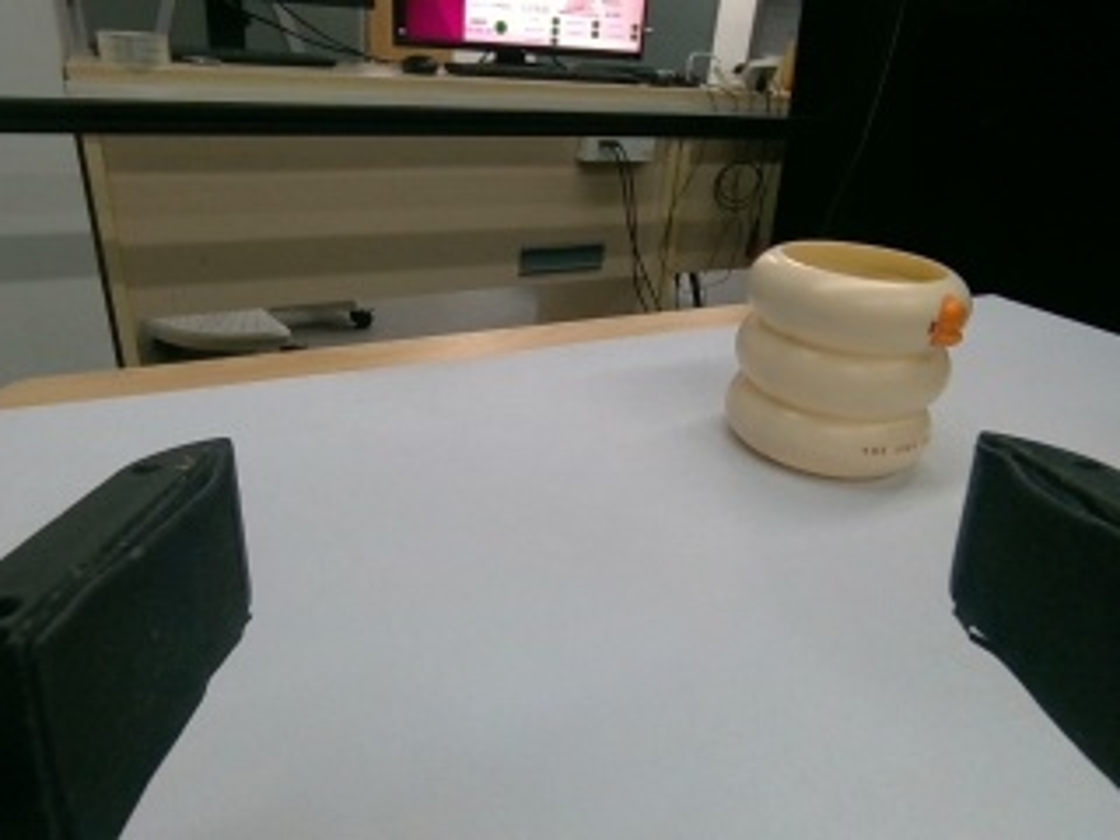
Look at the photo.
How much distance separates the camera from the cup in metres? No need to be exact.
Answer:
0.34
check: width of the cup < 0.06 metres? True or false?
Answer:
false
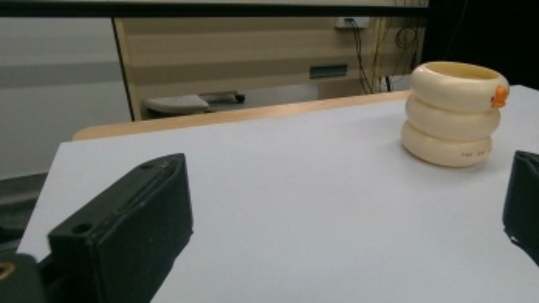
How much distance separates the camera from the cup in metres? No need to be exact.
Answer:
0.34
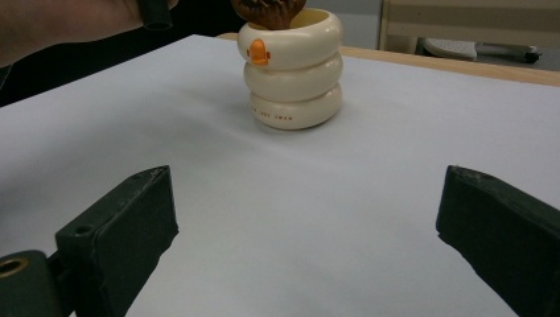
How much distance separates the camera from the cup in metres? No need to be exact.
Answer:
0.26
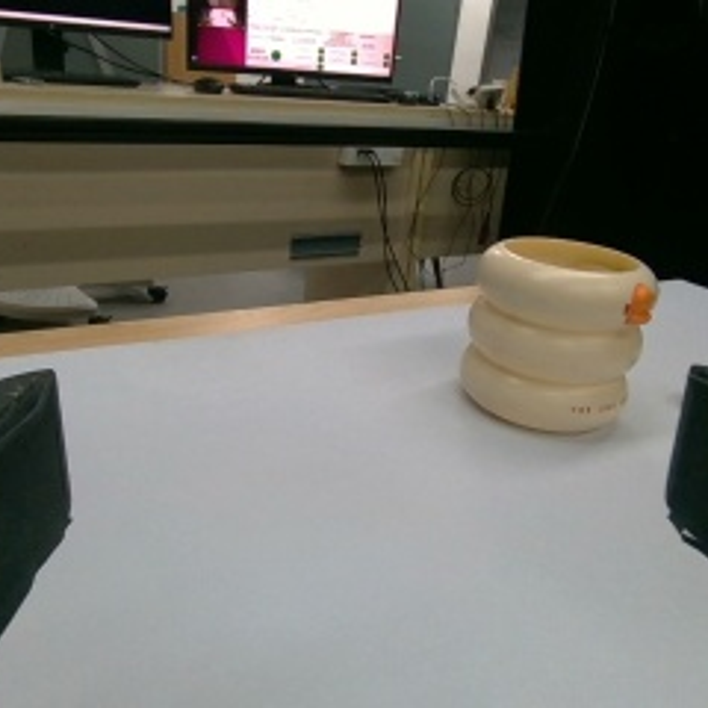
How much distance separates the camera from the cream pot in metres? No need to be exact.
Answer:
0.36
